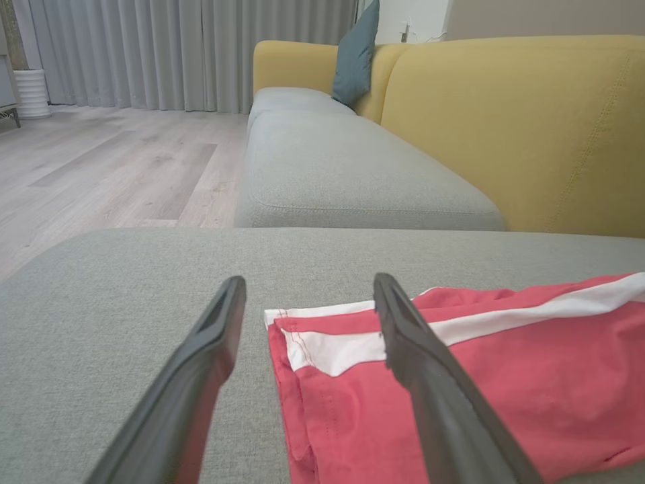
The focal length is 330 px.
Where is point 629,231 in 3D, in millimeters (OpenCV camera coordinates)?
(627, -22, 674)

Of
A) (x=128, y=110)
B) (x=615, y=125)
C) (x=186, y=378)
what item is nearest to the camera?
(x=186, y=378)

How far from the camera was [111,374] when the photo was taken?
0.712 ft

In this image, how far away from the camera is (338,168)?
733mm

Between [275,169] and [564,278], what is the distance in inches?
21.90

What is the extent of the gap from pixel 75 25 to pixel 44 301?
3928 mm

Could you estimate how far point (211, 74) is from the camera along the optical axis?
10.868 feet

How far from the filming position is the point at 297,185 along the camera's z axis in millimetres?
655

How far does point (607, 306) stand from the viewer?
0.232 m

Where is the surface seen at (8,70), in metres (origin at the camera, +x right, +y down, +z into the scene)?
(-2.195, -1.205, 2.135)

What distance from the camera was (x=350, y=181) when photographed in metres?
0.690

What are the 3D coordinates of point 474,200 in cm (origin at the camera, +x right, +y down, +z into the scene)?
(32.1, -8.7, 71.0)

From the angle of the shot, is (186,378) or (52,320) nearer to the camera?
(186,378)

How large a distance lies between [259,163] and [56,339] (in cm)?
62.3

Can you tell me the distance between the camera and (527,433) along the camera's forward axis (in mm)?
190

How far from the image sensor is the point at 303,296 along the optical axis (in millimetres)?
304

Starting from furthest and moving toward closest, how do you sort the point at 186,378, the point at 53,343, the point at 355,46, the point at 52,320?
the point at 355,46
the point at 52,320
the point at 53,343
the point at 186,378

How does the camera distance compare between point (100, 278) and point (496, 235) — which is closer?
point (100, 278)

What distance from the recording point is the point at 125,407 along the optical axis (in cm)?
19.6

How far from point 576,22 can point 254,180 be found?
102.7cm

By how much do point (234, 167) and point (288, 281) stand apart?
1690mm

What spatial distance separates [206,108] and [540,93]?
3.411 metres
